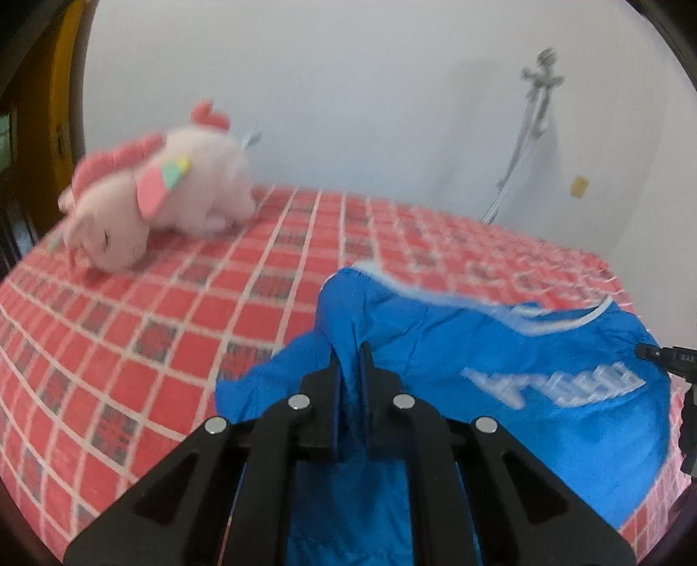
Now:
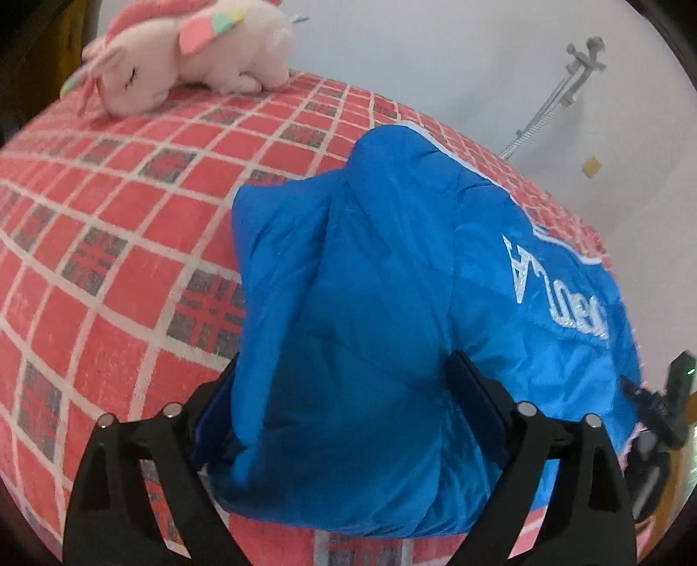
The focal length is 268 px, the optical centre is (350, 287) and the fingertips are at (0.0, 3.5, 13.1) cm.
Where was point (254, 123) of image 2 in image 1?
[226, 279]
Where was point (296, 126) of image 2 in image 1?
[264, 274]
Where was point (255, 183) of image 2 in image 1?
[228, 370]
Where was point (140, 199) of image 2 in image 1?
[139, 380]
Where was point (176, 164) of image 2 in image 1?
[162, 341]
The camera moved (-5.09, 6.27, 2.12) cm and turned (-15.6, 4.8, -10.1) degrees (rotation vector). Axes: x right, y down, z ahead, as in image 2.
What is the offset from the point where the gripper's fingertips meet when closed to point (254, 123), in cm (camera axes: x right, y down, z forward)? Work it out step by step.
Same point in image 1: (226, 279)
Lens distortion: too large to triangulate
Depth by eye ≈ 22.6 cm
Right of the camera ≈ -9.9 cm
Down from the camera ≈ -16.9 cm
Offset = (right, down, depth) - fingertips = (-9.9, -16.9, 22.6) - (0.0, 3.5, 13.1) = (-9.9, -20.4, 9.5) cm
Would the fingertips close on that exact spot? no
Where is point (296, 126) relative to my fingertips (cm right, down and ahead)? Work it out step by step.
Same point in image 1: (264, 274)
Lens distortion: too large to triangulate
Depth by eye ≈ 24.6 cm
Right of the camera ≈ -5.8 cm
Down from the camera ≈ -17.3 cm
Offset = (right, down, depth) - fingertips = (-5.8, -17.3, 24.6) - (0.0, 3.5, 13.1) = (-5.8, -20.8, 11.5) cm
Would the fingertips close on that exact spot? no
